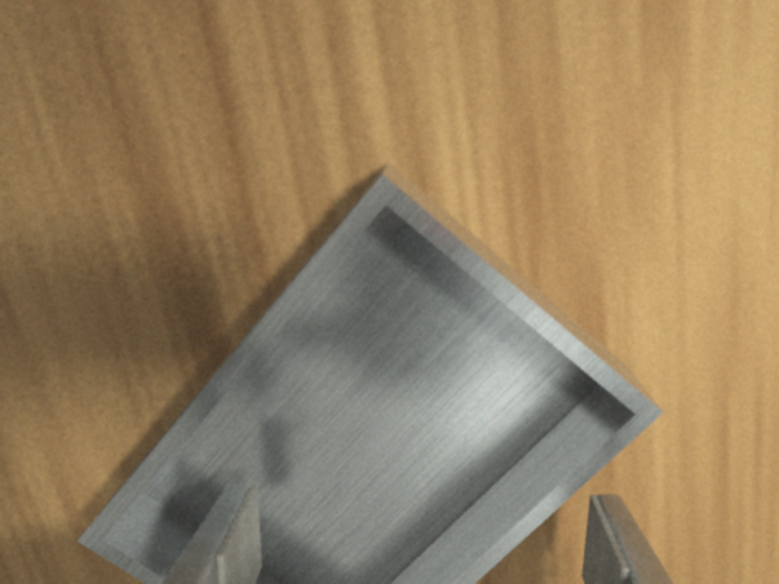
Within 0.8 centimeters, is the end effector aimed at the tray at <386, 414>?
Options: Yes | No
No
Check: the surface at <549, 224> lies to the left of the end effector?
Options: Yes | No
No
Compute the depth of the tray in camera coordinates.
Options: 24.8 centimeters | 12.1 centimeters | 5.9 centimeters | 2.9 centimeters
12.1 centimeters
